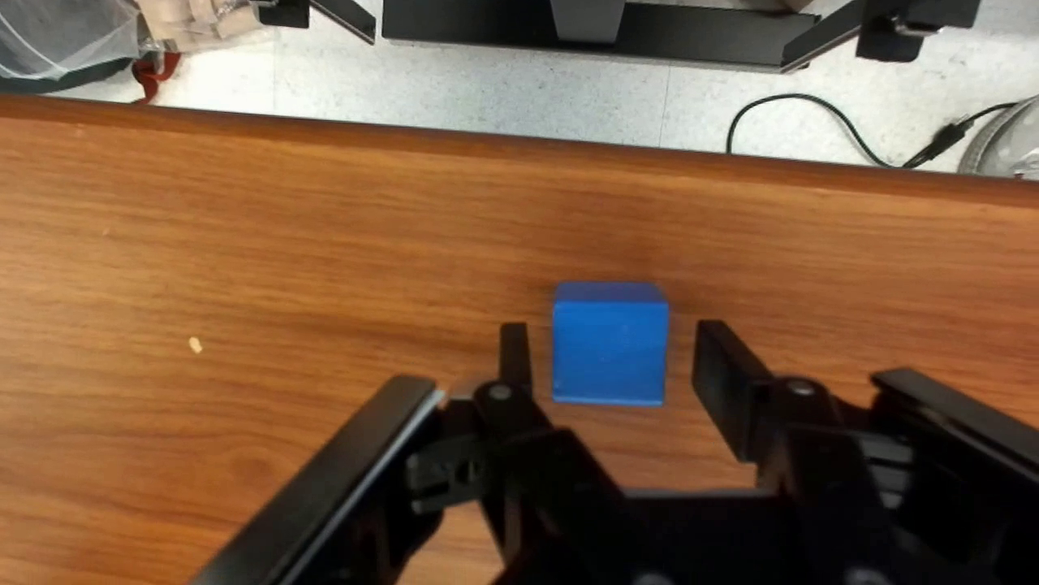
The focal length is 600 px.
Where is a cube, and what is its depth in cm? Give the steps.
Position in the image: (611, 353)
Edges: (553, 340), (667, 345)
Span in the image = sqrt((667 - 553)**2 + (345 - 340)**2) = 114 px
Actual span ~ 3.1 cm
Distance = focal length * actual span / span in the image = 600 * 3.1 / 114 = 16.3 cm
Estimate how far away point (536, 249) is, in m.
0.194
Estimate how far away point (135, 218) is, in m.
0.209
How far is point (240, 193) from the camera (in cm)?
20.3
